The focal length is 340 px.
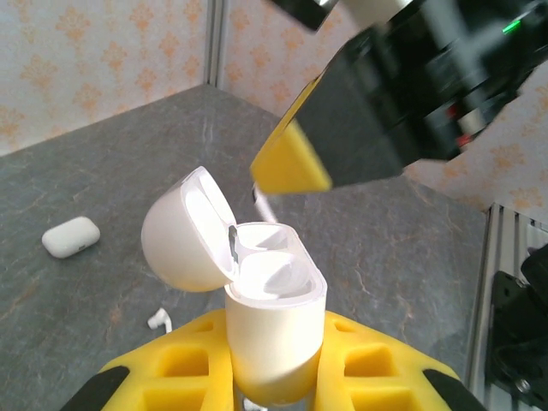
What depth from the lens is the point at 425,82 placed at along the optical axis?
0.135 m

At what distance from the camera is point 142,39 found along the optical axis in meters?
0.668

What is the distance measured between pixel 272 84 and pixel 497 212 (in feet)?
1.850

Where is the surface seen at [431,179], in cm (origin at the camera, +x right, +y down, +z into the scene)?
(35.3, -5.9, 72.9)

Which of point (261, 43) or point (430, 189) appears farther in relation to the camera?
point (261, 43)

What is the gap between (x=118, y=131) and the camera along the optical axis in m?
0.626

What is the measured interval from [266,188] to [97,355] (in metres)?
0.282

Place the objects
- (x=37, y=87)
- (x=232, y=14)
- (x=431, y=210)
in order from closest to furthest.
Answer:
1. (x=37, y=87)
2. (x=431, y=210)
3. (x=232, y=14)

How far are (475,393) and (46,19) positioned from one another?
769mm

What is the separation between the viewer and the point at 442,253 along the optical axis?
54.0 cm

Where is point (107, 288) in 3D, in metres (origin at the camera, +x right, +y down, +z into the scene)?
(-0.187, 0.094, 0.386)

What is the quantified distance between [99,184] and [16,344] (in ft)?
0.822

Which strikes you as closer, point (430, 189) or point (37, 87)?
point (37, 87)

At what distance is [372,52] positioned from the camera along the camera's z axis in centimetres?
14.2

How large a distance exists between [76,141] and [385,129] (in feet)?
1.910

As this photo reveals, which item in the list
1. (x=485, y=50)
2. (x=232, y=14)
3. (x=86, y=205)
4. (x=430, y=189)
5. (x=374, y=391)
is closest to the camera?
(x=374, y=391)

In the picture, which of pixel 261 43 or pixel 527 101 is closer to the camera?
pixel 527 101

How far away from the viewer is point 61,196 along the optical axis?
0.478m

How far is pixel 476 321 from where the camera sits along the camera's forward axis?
1.480ft

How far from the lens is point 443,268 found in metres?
0.515

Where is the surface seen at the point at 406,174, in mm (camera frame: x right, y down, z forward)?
(306, -72, 753)

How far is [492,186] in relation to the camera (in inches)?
26.41

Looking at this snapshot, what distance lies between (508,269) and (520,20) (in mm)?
513
